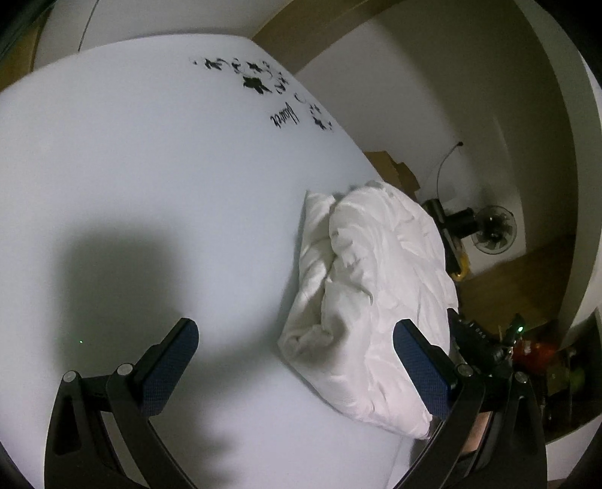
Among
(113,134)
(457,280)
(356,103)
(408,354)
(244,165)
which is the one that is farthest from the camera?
(457,280)

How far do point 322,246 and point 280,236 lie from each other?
0.131ft

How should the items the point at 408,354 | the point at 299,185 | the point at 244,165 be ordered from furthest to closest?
the point at 299,185 → the point at 244,165 → the point at 408,354

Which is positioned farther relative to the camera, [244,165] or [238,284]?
[244,165]

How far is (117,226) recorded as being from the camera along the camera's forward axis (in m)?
0.110

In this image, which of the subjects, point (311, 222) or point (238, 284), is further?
point (311, 222)

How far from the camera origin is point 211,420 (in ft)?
0.349

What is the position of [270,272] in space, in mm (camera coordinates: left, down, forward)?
(25, 23, 192)

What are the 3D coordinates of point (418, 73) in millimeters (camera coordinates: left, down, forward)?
(-777, -1135, 1071)

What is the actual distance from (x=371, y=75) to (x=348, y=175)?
1328 millimetres

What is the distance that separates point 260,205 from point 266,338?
11.8cm

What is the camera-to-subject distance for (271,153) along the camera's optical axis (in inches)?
10.09

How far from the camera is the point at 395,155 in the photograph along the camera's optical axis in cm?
155.0

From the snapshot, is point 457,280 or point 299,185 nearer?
point 299,185

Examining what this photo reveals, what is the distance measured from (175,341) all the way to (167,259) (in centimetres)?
6.8

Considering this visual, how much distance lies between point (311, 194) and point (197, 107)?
0.547ft

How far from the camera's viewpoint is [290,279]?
0.671 feet

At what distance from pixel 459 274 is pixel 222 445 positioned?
204.6 cm

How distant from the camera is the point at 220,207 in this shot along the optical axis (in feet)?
0.580

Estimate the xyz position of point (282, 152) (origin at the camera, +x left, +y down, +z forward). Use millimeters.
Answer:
(23, -116, 274)

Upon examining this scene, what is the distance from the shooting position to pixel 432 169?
1528 mm

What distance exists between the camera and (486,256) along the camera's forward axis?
1873mm

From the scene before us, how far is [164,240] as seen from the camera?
13.3 cm
